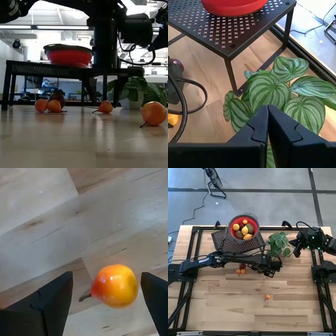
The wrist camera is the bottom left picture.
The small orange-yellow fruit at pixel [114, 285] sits 0.8 centimetres from the gripper's fingertips.
